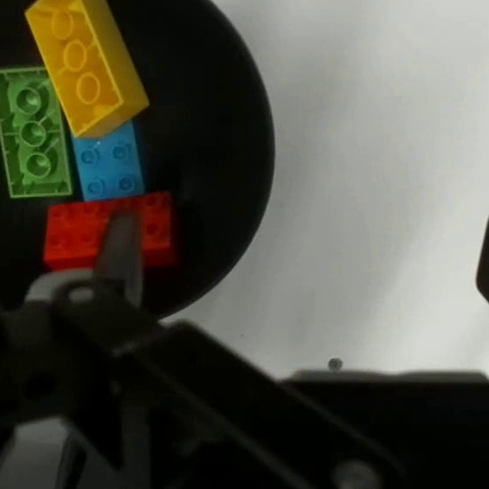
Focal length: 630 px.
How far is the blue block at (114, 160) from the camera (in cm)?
31.0
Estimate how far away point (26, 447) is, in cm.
102.5
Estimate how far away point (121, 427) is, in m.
0.100
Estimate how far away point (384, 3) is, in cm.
29.9
